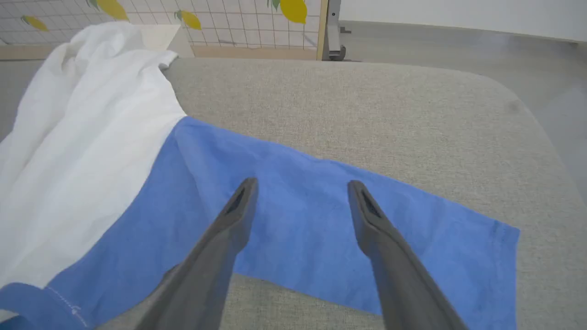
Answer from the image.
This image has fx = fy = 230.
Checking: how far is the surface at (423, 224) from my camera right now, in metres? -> 0.185 m
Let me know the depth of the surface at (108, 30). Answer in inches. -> 11.5 in
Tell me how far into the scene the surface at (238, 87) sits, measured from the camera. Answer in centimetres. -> 26.9 cm
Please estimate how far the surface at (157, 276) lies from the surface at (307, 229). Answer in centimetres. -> 11.8 cm
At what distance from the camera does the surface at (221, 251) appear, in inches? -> 2.8 in
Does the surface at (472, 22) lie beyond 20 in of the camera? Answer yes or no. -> yes
